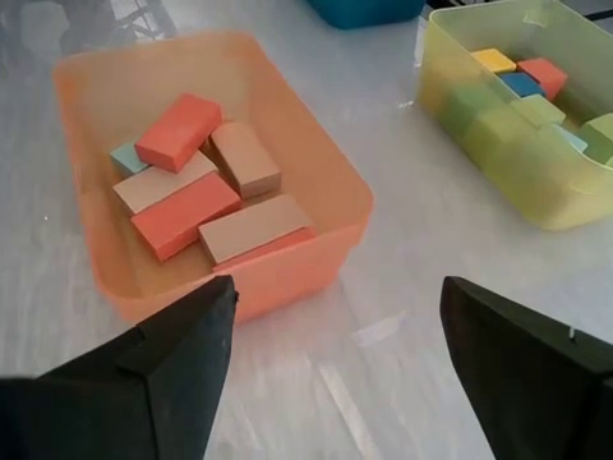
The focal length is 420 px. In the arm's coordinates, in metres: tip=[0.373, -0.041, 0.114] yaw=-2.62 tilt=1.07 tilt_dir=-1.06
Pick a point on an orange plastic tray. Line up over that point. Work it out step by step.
Orange plastic tray: at (119, 84)
Where the gripper would land: (311, 426)
Offset right in the picture ≈ -0.125 m
Offset up in the picture ≈ 0.190 m
Picture right, in the arm's axes = (cos(yaw), sin(yaw)) = (cos(-2.62), sin(-2.62)) = (-0.867, -0.498)
Picture up, in the arm's axes = (-sin(yaw), cos(yaw)) = (0.498, -0.867)
Move = offset right * picture right + offset up * picture up = -0.125 * (-0.867, -0.498) + 0.190 * (0.498, -0.867) = (0.203, -0.102) m
Target = tip + move = (0.373, -0.041) + (0.203, -0.102) = (0.576, -0.143) m
Distance to move = sqrt(0.203^2 + (-0.102)^2) = 0.227 m
Lined up already (within 0.02 m)? 0.227 >= 0.02, so no
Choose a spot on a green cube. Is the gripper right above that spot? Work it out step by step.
Green cube: at (612, 136)
Where the gripper would land: (311, 426)
Offset right in the picture ≈ 0.216 m
Offset up in the picture ≈ 0.187 m
Picture right, in the arm's axes = (cos(yaw), sin(yaw)) = (cos(-2.62), sin(-2.62)) = (-0.867, -0.498)
Picture up, in the arm's axes = (-sin(yaw), cos(yaw)) = (0.498, -0.867)
Move = offset right * picture right + offset up * picture up = 0.216 * (-0.867, -0.498) + 0.187 * (0.498, -0.867) = (-0.094, -0.270) m
Target = tip + move = (0.373, -0.041) + (-0.094, -0.270) = (0.279, -0.311) m
Distance to move = sqrt((-0.094)^2 + (-0.270)^2) = 0.286 m
Lined up (within 0.02 m)? 0.286 >= 0.02, so no
